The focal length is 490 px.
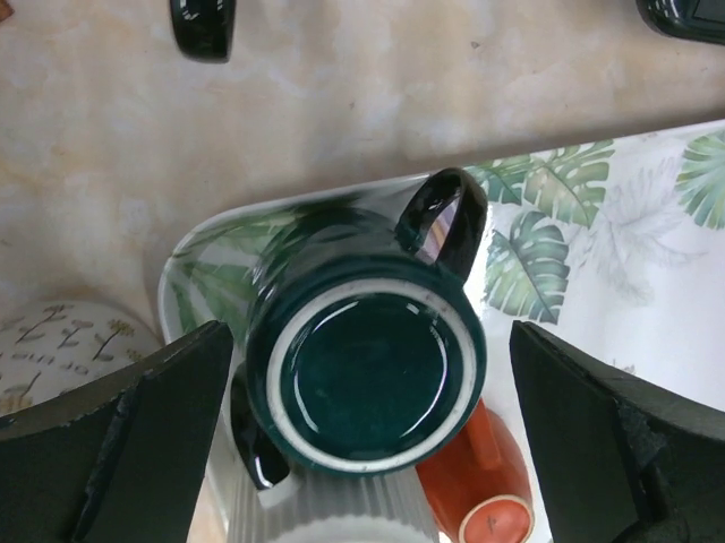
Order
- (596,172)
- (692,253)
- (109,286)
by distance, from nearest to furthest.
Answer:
1. (109,286)
2. (596,172)
3. (692,253)

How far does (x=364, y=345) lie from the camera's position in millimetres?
156

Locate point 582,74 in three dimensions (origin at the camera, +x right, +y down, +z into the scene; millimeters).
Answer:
(108, -97, 236)

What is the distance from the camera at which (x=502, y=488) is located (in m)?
0.223

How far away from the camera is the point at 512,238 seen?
0.809ft

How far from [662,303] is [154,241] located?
0.893 ft

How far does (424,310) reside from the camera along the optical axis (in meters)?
0.155

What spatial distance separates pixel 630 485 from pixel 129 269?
20.9 centimetres

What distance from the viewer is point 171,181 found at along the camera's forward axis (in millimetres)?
215

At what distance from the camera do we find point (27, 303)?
0.217 metres

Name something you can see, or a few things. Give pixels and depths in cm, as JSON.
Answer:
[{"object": "dark green mug", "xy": [369, 379], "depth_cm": 15.9}, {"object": "leaf-print tray", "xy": [673, 260], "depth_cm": 26.9}]

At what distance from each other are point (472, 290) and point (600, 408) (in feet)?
0.527

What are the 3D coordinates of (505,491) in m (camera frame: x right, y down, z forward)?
(0.066, 0.101, 0.222)

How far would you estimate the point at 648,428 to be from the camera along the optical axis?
7.5cm

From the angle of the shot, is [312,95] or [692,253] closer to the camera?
[312,95]

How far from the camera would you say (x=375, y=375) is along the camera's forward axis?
0.523ft

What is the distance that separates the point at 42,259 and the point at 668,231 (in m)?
0.312

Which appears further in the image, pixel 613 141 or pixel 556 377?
pixel 613 141
